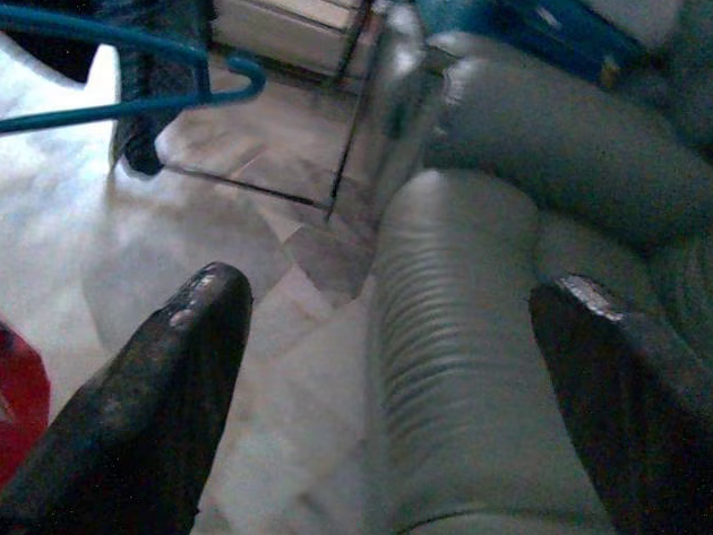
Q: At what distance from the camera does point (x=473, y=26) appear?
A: In this image, the depth of point (x=473, y=26) is roughly 93.4 cm.
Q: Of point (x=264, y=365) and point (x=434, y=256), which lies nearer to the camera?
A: Weighing point (x=264, y=365) against point (x=434, y=256) for camera distance, the nearer is point (x=434, y=256).
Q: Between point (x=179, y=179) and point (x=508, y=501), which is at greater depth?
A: Of point (x=179, y=179) and point (x=508, y=501), the one with the larger depth is point (x=179, y=179).
